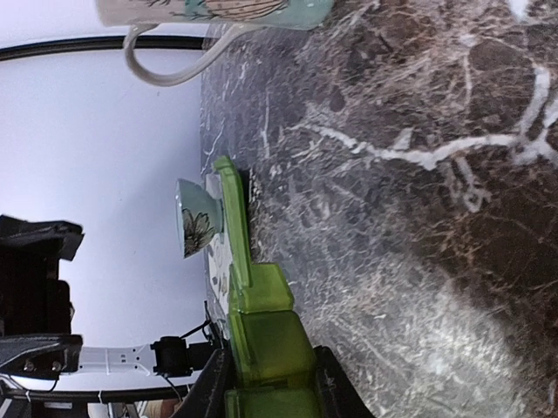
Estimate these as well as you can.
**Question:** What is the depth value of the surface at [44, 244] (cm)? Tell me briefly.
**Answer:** About 16.9 cm.

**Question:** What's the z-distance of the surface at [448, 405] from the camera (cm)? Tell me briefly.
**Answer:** Estimated at 9.2 cm.

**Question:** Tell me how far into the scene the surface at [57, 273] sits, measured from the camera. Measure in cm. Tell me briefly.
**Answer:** Around 18.4 cm.

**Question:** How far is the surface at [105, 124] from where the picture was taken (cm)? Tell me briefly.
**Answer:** Estimated at 67.7 cm.

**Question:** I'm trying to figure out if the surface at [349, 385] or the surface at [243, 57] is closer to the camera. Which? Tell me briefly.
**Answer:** Pretty sure it's the surface at [349, 385].

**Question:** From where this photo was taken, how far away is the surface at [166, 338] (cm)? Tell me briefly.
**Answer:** Its depth is about 54.7 cm.

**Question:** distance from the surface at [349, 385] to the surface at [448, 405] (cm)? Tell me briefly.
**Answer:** 6.9 cm

